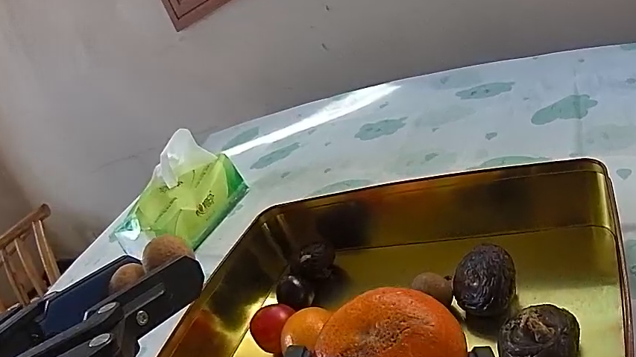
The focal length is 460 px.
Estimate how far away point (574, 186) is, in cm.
24.2
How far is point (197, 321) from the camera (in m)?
0.260
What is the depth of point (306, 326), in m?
0.238
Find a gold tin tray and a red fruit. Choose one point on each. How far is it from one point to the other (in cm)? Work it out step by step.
Gold tin tray: at (553, 214), depth: about 26.0 cm
Red fruit: at (268, 321), depth: about 26.3 cm
Offset across the image: about 18.1 cm
Depth offset = 26.3 - 26.0 = 0.3 cm
Straight-line distance = sqrt(offset across the image^2 + depth offset^2) = sqrt(18.1^2 + 0.3^2) = 18.1 cm
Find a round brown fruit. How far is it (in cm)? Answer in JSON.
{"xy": [159, 250], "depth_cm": 17.7}
